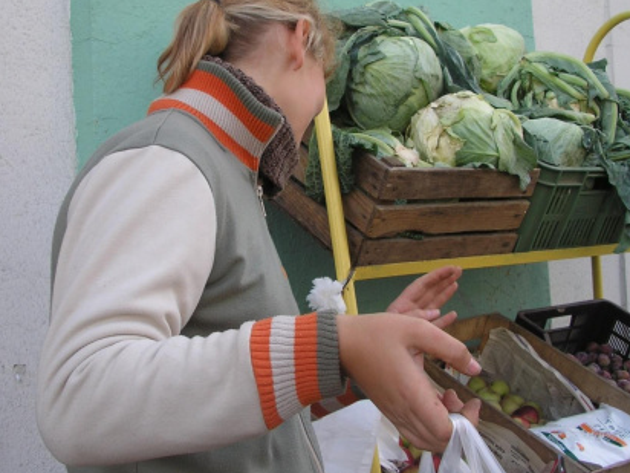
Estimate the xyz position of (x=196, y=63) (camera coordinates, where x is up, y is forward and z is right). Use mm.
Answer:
(306, 1252, -210)

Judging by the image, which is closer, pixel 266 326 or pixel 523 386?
pixel 266 326

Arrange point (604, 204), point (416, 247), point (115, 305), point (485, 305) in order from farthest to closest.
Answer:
point (485, 305) > point (604, 204) > point (416, 247) > point (115, 305)

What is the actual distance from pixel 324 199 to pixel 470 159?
0.43m

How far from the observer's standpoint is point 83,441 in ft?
2.86

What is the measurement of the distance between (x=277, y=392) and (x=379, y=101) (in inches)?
59.2

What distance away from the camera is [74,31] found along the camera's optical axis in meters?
2.35

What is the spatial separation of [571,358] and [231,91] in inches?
76.8

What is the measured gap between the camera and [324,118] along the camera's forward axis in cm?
195

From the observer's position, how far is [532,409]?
252cm

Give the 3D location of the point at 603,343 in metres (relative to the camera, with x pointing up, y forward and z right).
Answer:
(-0.45, 3.20, 1.23)

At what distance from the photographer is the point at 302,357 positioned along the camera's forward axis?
893 mm

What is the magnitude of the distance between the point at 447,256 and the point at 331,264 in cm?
80

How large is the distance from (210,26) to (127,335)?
64 centimetres

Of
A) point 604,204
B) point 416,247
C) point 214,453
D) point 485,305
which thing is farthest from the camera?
point 485,305

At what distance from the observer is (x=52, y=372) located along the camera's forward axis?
888 mm

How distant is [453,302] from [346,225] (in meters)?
1.36

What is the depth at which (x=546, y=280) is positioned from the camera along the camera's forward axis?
3.60 metres

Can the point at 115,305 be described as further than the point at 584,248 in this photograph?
No

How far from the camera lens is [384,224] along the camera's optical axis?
1902 mm

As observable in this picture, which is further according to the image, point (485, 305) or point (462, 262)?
point (485, 305)

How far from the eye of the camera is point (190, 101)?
4.02ft

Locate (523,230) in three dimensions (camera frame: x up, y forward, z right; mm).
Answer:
(22, 2308, 653)
